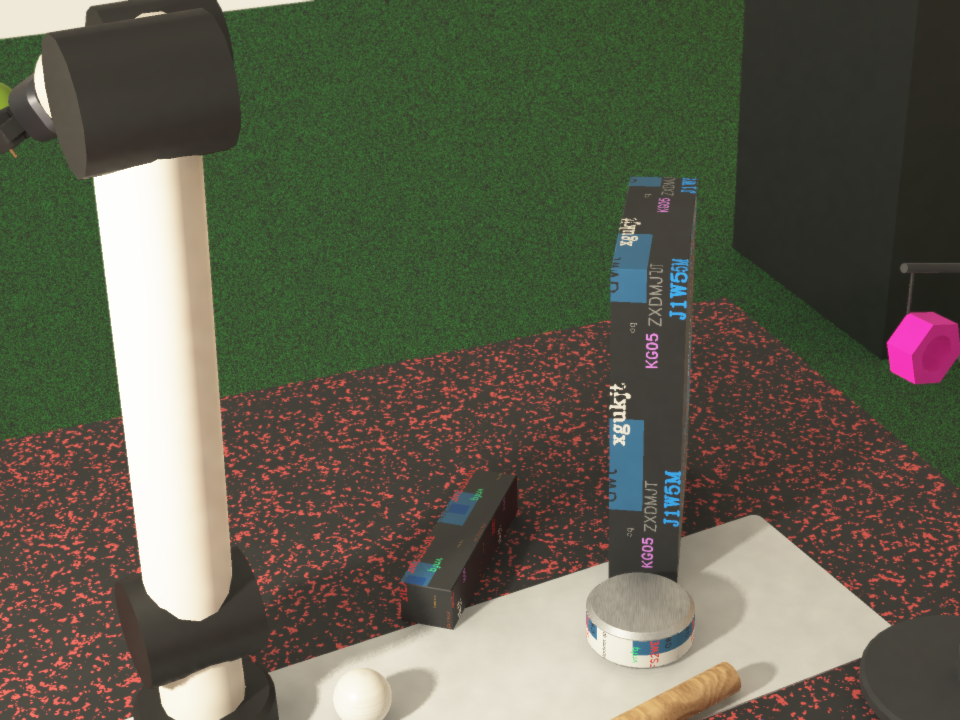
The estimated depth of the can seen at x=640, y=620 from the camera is 114.2 centimeters.
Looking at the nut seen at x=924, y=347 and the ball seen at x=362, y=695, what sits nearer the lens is the nut.
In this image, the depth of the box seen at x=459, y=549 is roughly 122.7 centimeters.
